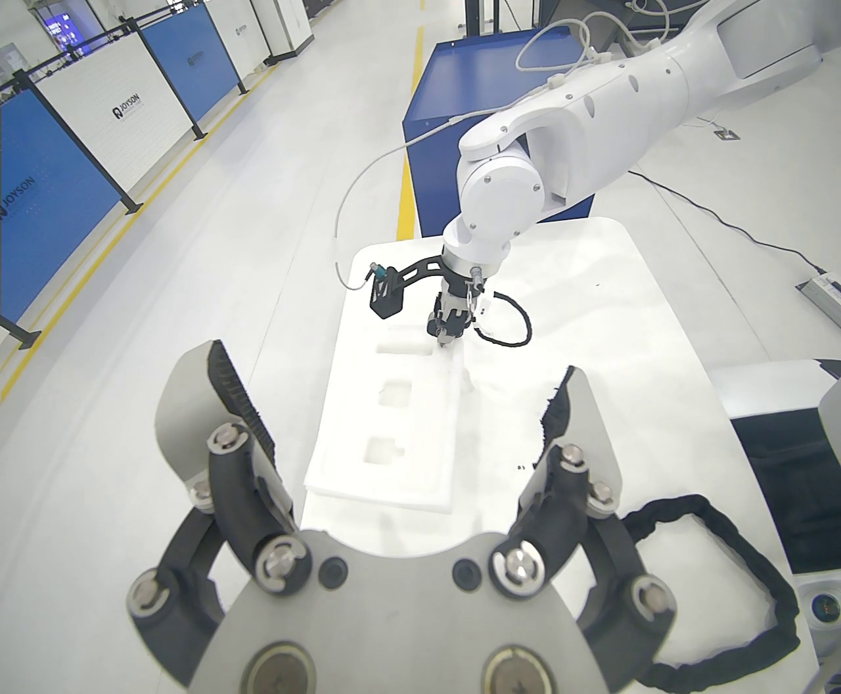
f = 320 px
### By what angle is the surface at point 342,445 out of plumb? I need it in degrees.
86°.

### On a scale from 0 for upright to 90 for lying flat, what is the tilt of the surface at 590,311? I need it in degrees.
90°.

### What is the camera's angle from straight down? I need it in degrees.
37°.

